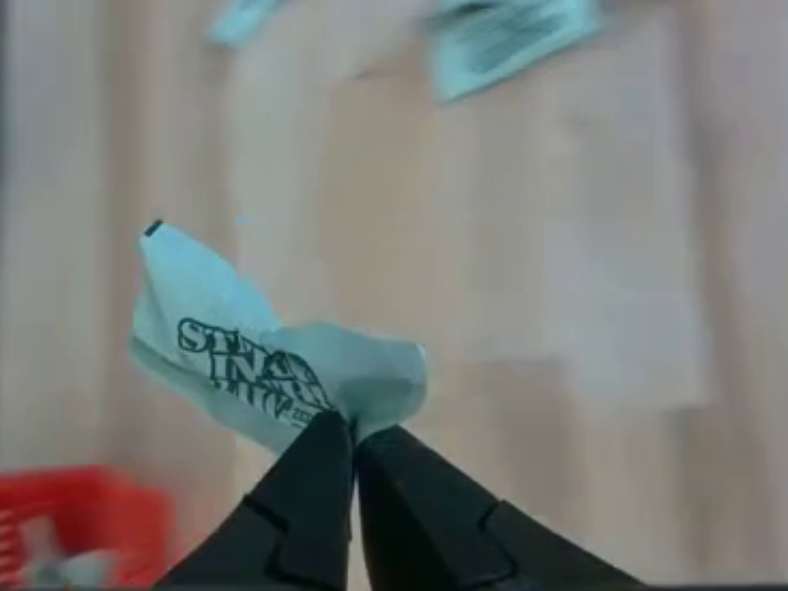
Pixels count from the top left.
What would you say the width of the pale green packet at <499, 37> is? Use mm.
Somewhere near 27 millimetres.
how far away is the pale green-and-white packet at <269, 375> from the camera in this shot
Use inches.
It's roughly 4.5 inches from the lens.
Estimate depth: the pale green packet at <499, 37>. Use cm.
About 26.7 centimetres.
